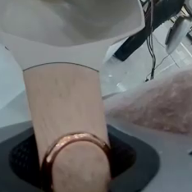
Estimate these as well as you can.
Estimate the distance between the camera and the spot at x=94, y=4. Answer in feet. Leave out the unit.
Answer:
0.7
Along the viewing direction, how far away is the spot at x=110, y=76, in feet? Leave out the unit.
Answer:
4.6
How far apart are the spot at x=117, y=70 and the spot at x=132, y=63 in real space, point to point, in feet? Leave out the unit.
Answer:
1.1
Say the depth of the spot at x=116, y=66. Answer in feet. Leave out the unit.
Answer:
4.8
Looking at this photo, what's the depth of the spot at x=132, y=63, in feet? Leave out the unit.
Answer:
5.4
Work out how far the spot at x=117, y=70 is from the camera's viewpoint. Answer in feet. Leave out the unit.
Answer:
4.8
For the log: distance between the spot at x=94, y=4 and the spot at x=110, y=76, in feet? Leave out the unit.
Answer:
3.9
